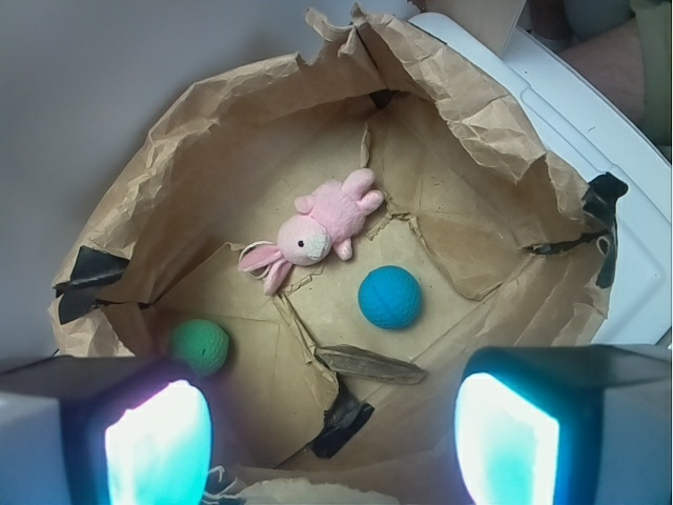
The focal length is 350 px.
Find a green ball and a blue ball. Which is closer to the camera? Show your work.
Green ball: at (201, 345), depth ≈ 23.3 cm
Blue ball: at (389, 298), depth ≈ 20.8 cm
Comparison: 20.8 < 23.3
Answer: blue ball
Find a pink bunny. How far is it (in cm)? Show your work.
Pixel: (321, 230)
Edges: (239, 270), (383, 198)
Size in the image = sqrt((383 - 239)^2 + (270 - 198)^2) = 161 px
Actual size ≈ 10.8 cm
Depth = focal length * actual size / size in the image = 350 * 10.8 / 161 = 23.5 cm
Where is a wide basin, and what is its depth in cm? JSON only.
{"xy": [576, 126], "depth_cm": 23.5}
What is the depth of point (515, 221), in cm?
21.8
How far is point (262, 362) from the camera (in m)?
0.244
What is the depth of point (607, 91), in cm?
32.7
